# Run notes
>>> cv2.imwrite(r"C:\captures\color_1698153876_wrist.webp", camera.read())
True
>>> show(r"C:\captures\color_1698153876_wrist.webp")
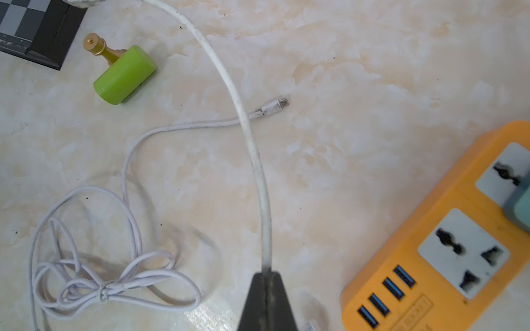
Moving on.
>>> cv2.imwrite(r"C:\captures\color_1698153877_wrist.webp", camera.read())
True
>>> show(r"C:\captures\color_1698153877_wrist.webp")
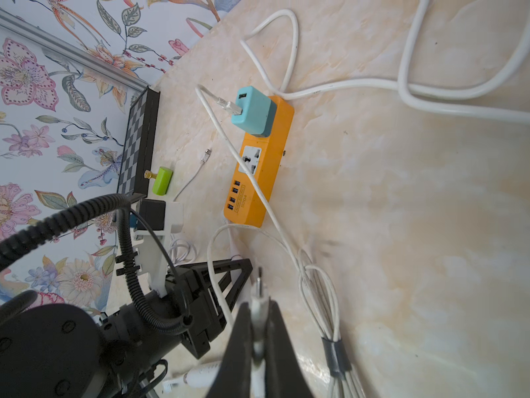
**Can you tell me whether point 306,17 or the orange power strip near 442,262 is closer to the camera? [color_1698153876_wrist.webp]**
That's the orange power strip near 442,262.

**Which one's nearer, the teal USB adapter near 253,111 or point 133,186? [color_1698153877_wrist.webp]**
That would be the teal USB adapter near 253,111.

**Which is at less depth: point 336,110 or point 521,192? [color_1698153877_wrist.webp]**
That's point 521,192.

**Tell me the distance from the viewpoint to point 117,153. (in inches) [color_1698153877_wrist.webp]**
Around 29.7 in.

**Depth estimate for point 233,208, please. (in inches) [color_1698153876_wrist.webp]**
8.7 in from the camera.

